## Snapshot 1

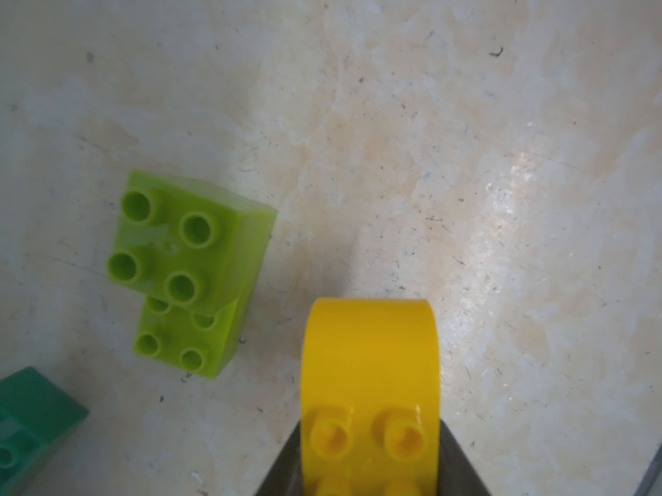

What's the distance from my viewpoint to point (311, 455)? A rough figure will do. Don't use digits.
Six centimetres
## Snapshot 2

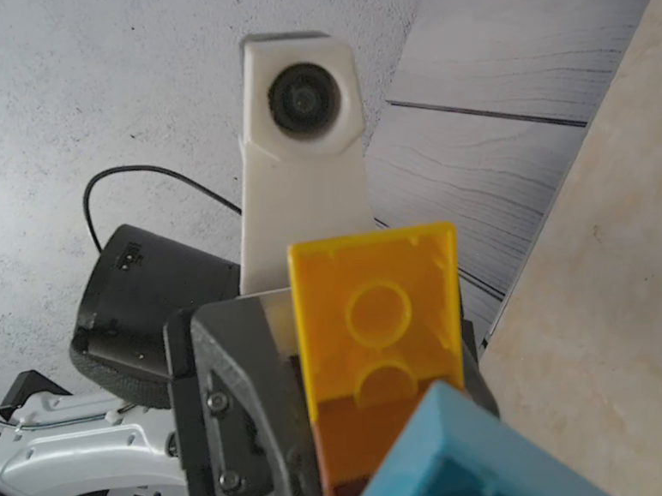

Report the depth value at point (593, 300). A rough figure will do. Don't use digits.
Fifty centimetres
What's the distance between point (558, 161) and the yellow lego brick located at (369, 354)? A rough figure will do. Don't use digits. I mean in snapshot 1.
Eleven centimetres
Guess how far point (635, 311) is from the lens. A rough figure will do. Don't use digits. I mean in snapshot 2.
Forty-five centimetres
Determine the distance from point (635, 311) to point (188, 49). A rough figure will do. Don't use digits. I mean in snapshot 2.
Sixty-one centimetres
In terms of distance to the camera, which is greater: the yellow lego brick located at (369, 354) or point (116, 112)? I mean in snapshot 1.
Point (116, 112)
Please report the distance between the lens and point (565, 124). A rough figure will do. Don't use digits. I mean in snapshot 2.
Sixty-five centimetres
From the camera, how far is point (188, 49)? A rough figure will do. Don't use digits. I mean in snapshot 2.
Seventy-seven centimetres
